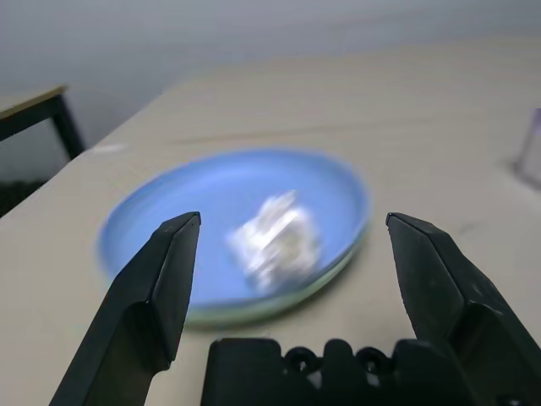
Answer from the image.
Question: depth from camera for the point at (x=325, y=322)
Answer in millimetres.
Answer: around 190 millimetres

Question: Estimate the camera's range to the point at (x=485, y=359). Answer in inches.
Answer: around 2.9 inches

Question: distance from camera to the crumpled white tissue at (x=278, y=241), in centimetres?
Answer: around 18.4 centimetres

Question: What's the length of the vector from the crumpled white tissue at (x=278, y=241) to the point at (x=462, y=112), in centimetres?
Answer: around 39.2 centimetres

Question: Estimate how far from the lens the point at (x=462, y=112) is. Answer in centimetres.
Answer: around 44.4 centimetres

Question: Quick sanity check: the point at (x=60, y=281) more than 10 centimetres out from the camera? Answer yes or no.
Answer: yes

